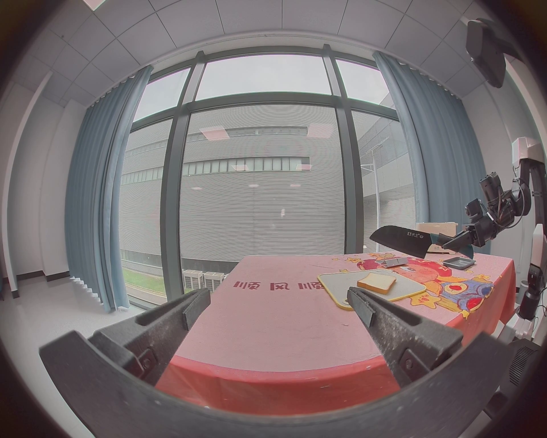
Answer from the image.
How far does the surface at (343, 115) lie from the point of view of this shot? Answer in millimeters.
1030
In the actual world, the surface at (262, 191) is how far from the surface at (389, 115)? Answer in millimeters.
1520
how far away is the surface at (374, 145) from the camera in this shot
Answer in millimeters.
1114
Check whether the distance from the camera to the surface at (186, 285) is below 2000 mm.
yes
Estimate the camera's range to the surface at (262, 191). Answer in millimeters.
1155
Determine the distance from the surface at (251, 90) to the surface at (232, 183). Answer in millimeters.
955
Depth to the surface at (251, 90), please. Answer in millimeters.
1152
